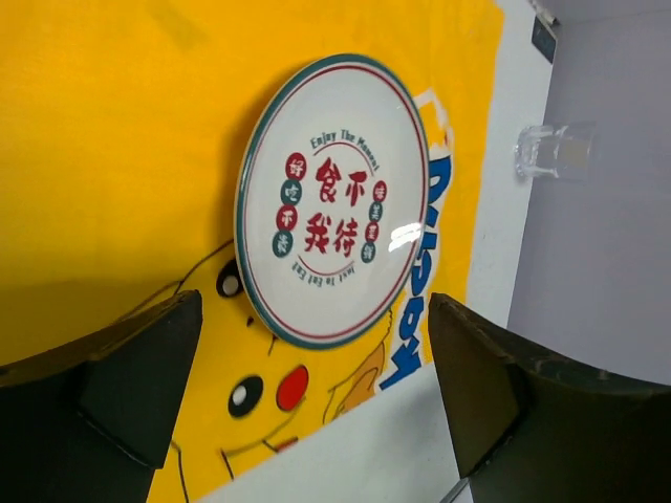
### Is the matt yellow cloth placemat at x=126, y=137 less than 10 centimetres out from the lens? True or false?
false

### How far is pixel x=192, y=140 from me, looking through this camera? In cm, please. A rough figure will do. Write numbers in words.
twenty-one centimetres

### Compute the depth of the cup at x=555, y=151 in camera coordinates. In cm, please. A rough figure will do. Write numbers in words.
fifty-three centimetres

### What distance is pixel x=654, y=205 from the camera at? In cm, please. A rough figure will do. Write numbers in words.
fifty-eight centimetres

### What's the spatial distance between the cup at x=555, y=151 and pixel x=192, y=140? In cm, please. A rough figure will do. Write numbers in words.
fifty centimetres

### Depth-wise, which is further back, pixel x=468, y=80 or pixel x=143, y=79?
pixel x=468, y=80

### Can you tell how far pixel x=319, y=447 is from the camera? In cm, please. A rough figure will do. Write numbers in words.
thirty-five centimetres

### Which lies at the greater depth: pixel x=331, y=175 or pixel x=158, y=261?
pixel x=331, y=175

